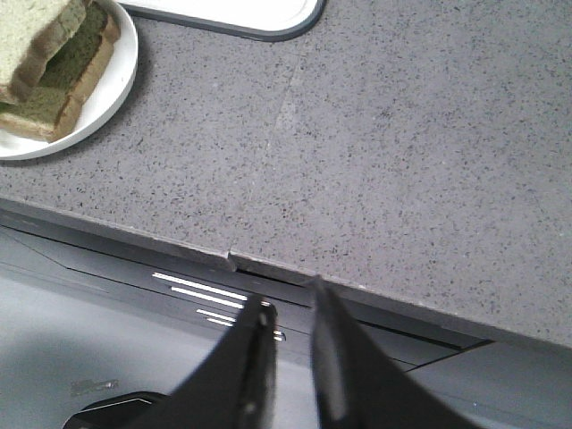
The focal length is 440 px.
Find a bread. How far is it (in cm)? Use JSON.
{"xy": [48, 116], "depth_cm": 34.3}
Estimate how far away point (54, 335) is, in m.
1.186
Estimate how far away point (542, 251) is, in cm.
30.1
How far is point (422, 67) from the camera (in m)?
0.372
